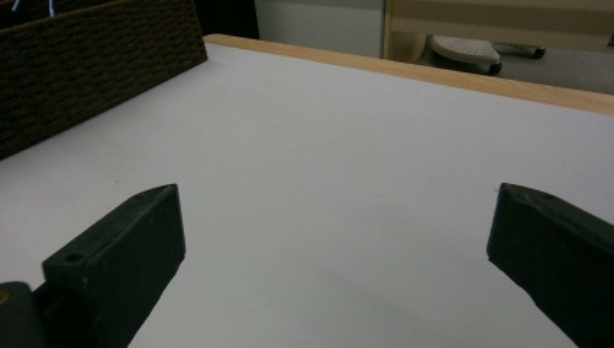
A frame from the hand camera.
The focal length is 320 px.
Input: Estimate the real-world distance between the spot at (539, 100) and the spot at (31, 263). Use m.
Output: 0.538
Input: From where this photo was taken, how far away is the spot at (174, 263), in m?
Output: 0.087
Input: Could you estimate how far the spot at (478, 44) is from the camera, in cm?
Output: 164.6
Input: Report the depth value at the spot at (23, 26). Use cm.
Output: 35.1
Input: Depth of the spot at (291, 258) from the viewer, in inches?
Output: 9.0
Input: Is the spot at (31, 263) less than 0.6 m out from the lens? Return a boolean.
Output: True
